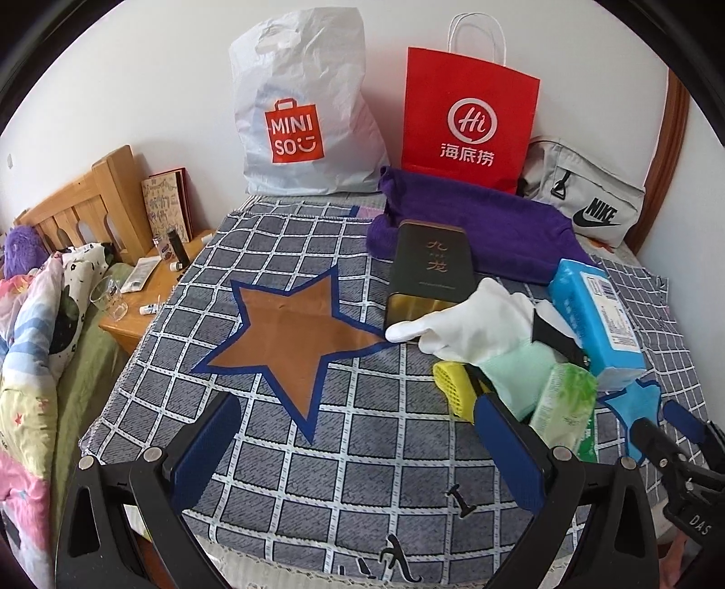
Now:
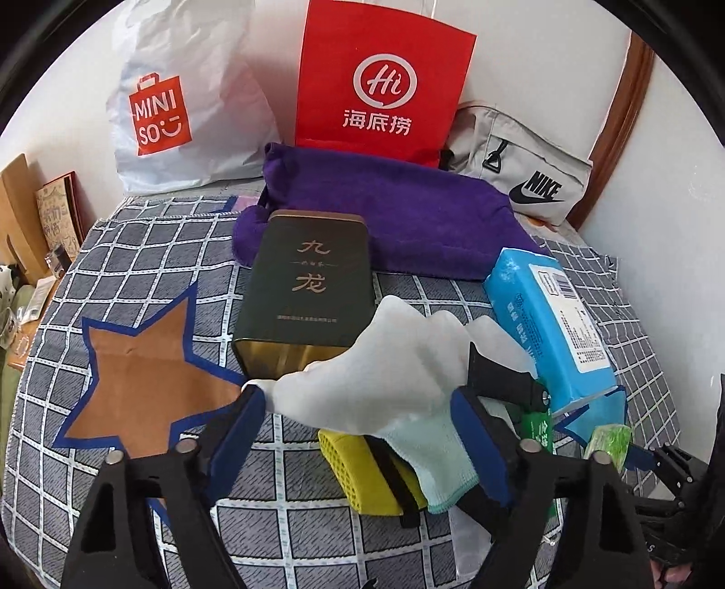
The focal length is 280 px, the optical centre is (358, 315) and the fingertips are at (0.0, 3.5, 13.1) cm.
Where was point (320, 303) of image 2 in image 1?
[444, 278]
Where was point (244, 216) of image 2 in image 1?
[377, 222]
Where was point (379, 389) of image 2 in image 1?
[479, 329]
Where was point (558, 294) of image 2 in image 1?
[601, 295]
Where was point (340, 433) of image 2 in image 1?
[451, 362]
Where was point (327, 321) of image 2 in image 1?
[450, 288]
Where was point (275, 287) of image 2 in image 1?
[414, 266]
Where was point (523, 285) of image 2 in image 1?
[575, 285]
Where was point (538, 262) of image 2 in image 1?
[587, 271]
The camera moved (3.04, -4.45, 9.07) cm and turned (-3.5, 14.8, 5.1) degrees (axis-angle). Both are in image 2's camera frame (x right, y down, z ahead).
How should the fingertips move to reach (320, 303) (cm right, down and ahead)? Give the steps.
In image 1: (444, 278)
Lens distortion: too large to triangulate
Depth ~ 15.2 cm
Right of the camera = (x - centre x) * depth / focal length = (320 - 358) * 15.2 / 280 = -2.1 cm
Down from the camera = (y - centre y) * depth / focal length = (303 - 315) * 15.2 / 280 = -0.7 cm
Offset = (right, down, depth) - fingertips = (-2.1, -0.7, 15.2) - (0.0, 3.5, 13.1) = (-2.1, -4.2, 2.1) cm
Between the fingers? no
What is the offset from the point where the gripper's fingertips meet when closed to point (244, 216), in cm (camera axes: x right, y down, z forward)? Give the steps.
In image 1: (377, 222)
Lens distortion: too large to triangulate
Depth ~ 22.1 cm
Right of the camera ~ -10.0 cm
Down from the camera ~ -8.7 cm
Offset = (right, down, depth) - fingertips = (-10.0, -8.7, 22.1) - (0.0, 3.5, 13.1) = (-10.0, -12.2, 9.0) cm
Between the fingers? no
